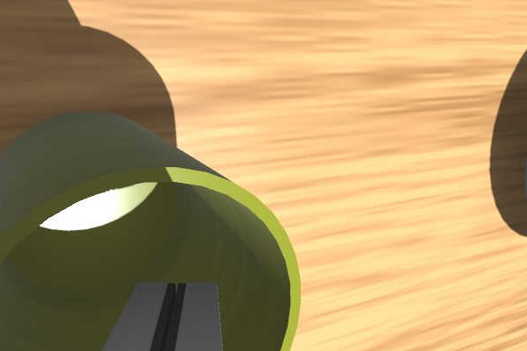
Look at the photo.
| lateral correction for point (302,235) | Right. |
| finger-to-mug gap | 3.0 inches. |
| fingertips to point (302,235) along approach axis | 4.3 inches. |
